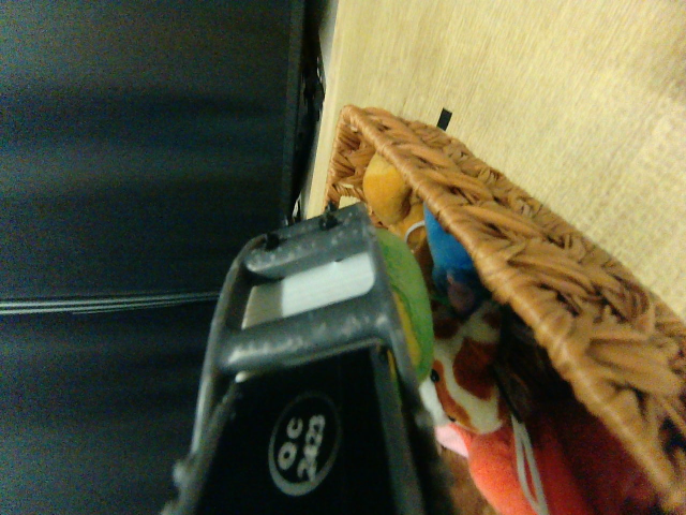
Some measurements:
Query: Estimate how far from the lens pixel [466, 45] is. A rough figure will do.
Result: About 20cm from the camera.
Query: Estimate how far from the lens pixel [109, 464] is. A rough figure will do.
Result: About 59cm from the camera.
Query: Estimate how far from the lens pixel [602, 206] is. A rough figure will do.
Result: About 13cm from the camera.
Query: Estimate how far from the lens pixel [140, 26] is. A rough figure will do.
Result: About 40cm from the camera.
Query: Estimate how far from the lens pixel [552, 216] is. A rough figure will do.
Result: About 14cm from the camera.
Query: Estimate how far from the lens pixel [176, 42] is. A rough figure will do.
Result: About 42cm from the camera.
